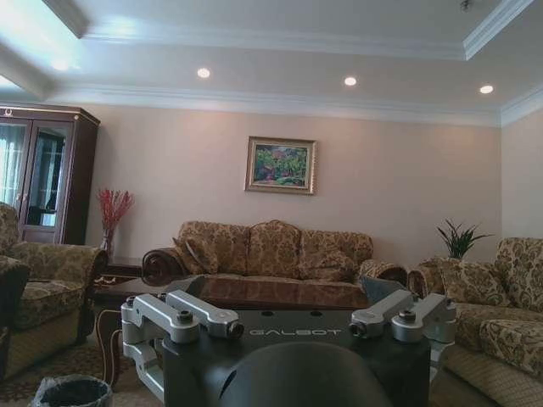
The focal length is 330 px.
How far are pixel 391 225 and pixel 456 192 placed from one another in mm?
836

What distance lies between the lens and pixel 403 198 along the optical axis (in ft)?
12.17

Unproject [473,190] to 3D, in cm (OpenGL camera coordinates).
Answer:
(233.5, 17.3, -371.7)

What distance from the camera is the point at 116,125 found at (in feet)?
12.54

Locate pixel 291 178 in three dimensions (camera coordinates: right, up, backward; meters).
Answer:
(0.273, 0.306, -3.740)

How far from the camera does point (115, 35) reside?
288.9 centimetres

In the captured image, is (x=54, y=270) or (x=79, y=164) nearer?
(x=54, y=270)

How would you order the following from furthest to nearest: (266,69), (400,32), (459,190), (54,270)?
(459,190), (266,69), (400,32), (54,270)

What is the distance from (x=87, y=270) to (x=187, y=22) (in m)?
2.13

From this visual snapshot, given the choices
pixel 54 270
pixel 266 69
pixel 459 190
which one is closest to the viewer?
pixel 54 270

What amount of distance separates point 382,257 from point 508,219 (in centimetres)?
144.5

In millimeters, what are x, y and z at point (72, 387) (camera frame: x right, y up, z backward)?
(-680, -635, -1149)

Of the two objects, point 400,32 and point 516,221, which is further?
point 516,221

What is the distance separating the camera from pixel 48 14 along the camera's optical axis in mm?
2613

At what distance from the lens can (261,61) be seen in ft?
10.26

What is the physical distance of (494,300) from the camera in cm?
219.1

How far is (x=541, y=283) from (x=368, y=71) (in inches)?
88.04

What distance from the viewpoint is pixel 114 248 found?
3669mm

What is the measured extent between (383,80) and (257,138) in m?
1.45

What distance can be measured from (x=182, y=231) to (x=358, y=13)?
249.4 cm

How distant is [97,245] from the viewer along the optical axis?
3.59 m

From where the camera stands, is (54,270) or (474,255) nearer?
(54,270)

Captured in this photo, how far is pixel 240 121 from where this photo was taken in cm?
382.5
